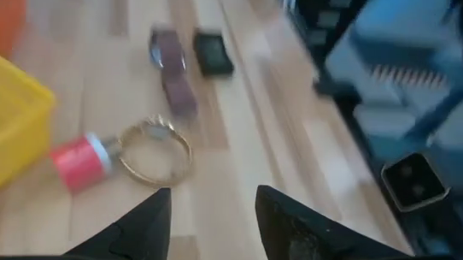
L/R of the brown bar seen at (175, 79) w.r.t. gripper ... left
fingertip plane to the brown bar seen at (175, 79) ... 18.3cm
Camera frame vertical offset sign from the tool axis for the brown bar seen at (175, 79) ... up
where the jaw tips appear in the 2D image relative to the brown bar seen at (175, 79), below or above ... below
